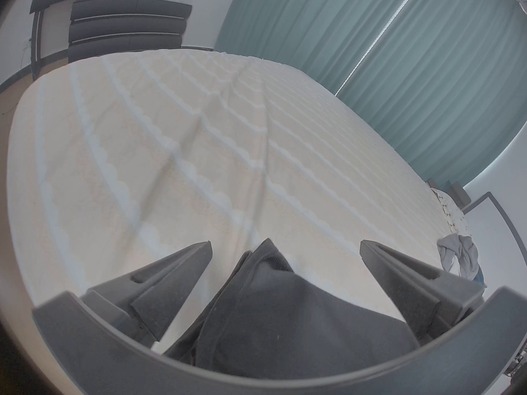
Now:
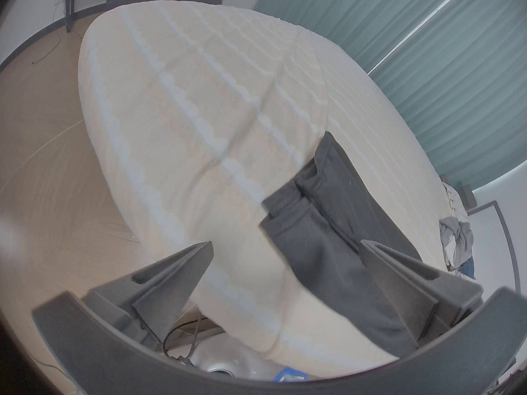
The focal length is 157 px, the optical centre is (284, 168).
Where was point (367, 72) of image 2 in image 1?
[334, 93]
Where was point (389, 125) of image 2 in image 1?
[364, 151]
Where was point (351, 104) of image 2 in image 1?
[309, 144]
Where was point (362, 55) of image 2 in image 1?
[326, 76]
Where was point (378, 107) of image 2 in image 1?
[348, 133]
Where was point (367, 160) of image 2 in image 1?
[332, 230]
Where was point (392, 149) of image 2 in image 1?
[370, 186]
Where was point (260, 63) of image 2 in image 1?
[165, 126]
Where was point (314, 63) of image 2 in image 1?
[258, 100]
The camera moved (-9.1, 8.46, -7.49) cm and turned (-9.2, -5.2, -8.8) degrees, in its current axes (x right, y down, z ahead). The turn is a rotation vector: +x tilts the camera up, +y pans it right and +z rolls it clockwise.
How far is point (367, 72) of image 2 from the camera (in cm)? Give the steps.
Same point in image 1: (334, 93)
Lens distortion: too large to triangulate
Estimated depth ≈ 130.5 cm
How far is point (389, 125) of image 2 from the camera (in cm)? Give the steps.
Same point in image 1: (364, 151)
Lens distortion: too large to triangulate
Estimated depth ≈ 56.7 cm
